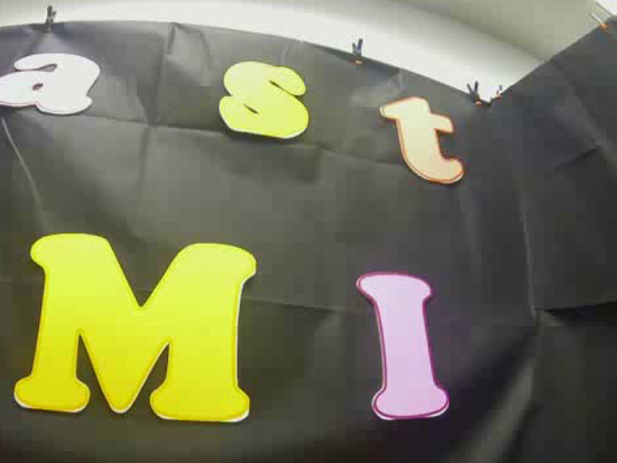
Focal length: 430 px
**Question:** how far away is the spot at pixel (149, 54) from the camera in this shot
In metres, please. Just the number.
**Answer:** 0.868

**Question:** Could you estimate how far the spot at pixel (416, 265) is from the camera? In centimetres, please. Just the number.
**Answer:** 83.7

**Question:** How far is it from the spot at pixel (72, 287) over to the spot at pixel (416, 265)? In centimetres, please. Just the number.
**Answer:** 63.9

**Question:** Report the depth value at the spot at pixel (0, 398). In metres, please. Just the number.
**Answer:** 0.417

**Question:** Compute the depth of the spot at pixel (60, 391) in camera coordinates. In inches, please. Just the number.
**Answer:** 18.0

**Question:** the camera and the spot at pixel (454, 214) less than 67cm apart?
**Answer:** No.

